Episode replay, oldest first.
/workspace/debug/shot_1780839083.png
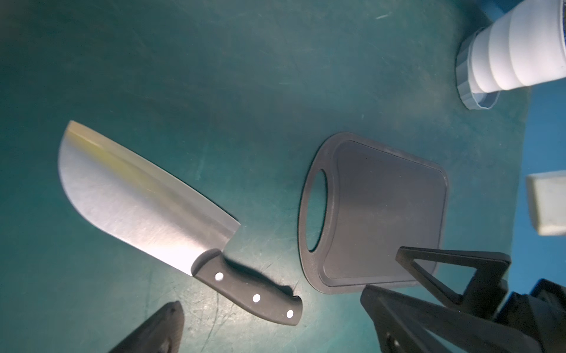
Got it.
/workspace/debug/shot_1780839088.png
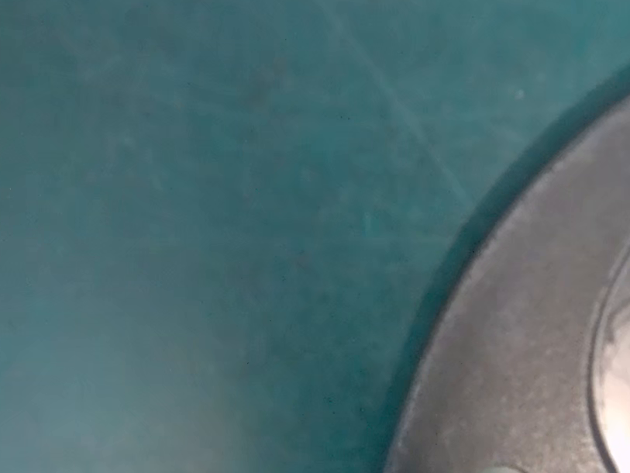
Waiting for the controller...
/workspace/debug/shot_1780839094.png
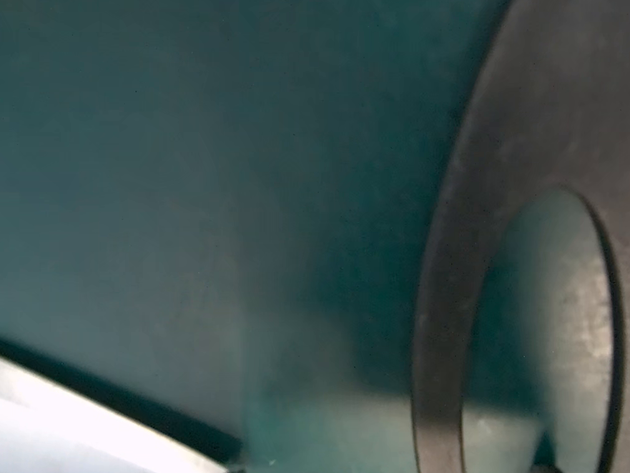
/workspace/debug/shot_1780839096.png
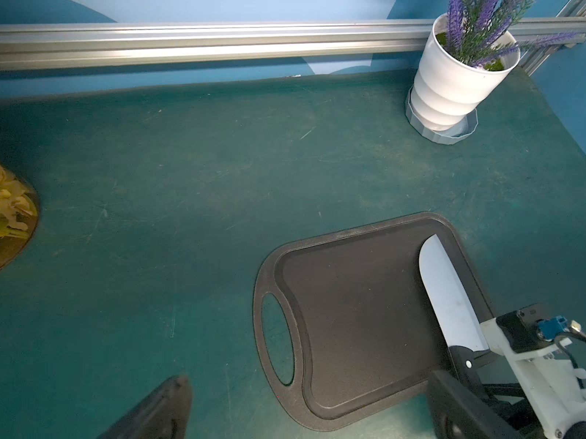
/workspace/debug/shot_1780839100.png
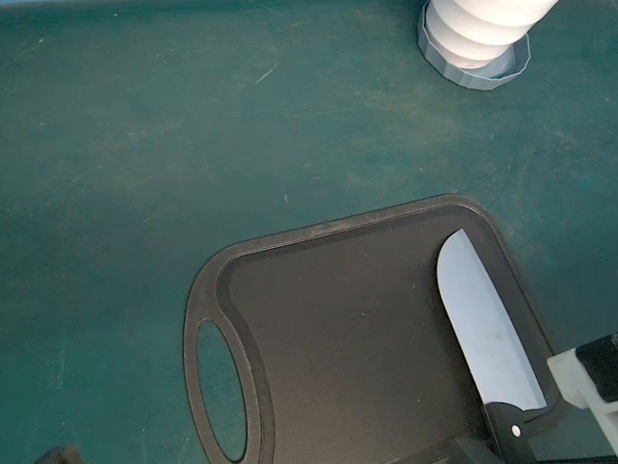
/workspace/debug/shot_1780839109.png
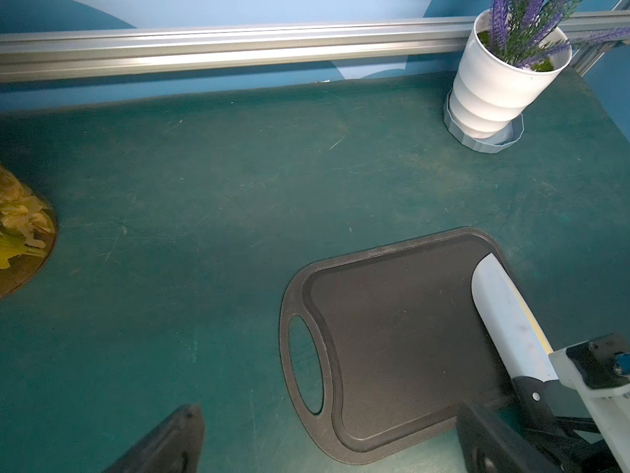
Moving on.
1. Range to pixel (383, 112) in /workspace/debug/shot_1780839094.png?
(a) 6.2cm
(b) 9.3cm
(a)
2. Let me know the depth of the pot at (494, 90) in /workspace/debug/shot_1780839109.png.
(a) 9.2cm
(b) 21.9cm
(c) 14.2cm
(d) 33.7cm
(d)
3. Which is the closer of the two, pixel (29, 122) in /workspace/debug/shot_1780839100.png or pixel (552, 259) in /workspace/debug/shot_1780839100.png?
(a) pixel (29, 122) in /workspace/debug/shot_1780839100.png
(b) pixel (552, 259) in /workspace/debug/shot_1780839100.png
(a)
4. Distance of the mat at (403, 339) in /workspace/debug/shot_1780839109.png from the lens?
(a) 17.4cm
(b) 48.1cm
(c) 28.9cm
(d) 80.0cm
(c)
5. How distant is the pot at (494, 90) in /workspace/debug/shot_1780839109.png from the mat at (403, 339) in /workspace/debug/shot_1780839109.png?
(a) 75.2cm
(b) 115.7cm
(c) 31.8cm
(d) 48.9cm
(c)
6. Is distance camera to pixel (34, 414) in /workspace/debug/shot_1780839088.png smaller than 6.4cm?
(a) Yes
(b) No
(b)
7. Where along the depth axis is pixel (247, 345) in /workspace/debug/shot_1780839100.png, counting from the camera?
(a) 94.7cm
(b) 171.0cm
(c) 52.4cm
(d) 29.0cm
(d)
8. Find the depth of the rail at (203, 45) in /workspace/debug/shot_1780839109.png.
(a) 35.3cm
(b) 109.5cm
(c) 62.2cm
(a)
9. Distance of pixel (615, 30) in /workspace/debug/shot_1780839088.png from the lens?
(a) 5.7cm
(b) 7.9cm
(a)
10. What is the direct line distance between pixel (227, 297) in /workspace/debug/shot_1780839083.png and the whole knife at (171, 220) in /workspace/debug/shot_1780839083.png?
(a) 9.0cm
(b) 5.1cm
(a)
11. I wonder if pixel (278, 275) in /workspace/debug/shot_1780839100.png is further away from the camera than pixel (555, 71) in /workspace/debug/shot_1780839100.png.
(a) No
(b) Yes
(a)
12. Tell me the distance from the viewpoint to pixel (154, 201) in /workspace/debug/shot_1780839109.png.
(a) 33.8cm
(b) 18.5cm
(a)
